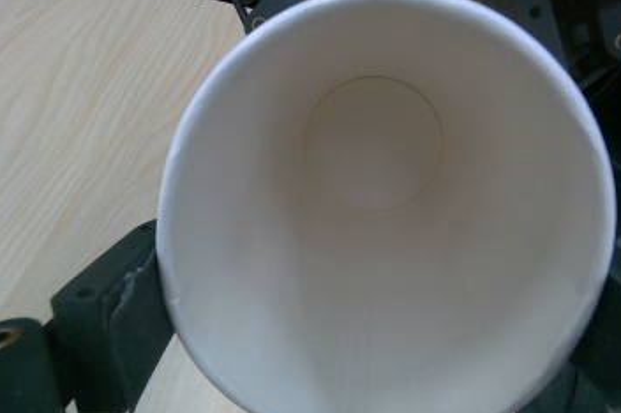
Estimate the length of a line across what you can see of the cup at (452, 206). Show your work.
True span: about 8.2 cm
Edge pixels: (159, 206), (614, 206)
Span in the image = 614 - 159 = 455 px
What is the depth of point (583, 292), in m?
0.07
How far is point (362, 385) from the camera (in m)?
0.09
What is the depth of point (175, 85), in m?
0.33
